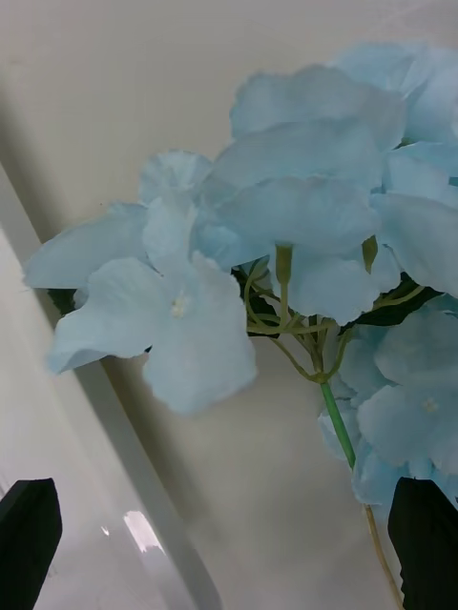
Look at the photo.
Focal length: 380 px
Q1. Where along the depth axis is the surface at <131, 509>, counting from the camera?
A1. around 6.0 in

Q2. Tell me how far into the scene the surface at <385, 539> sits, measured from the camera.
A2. around 8.0 in

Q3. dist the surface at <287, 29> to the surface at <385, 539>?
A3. around 10.8 in

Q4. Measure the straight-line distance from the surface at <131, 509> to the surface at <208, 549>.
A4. around 2.9 in

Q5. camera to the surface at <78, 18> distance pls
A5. around 7.1 in

